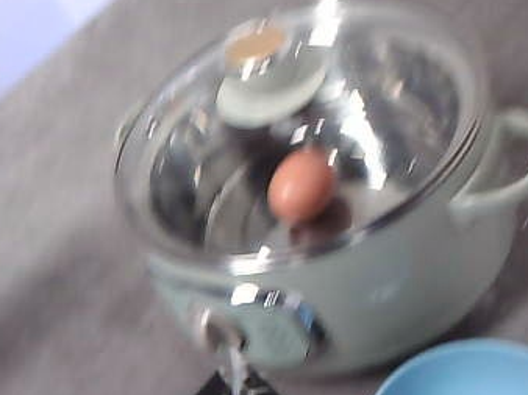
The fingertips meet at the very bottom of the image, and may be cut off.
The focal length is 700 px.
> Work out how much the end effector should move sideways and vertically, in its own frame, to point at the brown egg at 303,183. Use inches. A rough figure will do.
2 in right, 2 in down
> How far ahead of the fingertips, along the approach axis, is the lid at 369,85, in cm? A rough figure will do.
approx. 39 cm
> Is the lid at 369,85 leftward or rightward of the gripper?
right
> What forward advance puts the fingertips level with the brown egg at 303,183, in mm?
approx. 341 mm
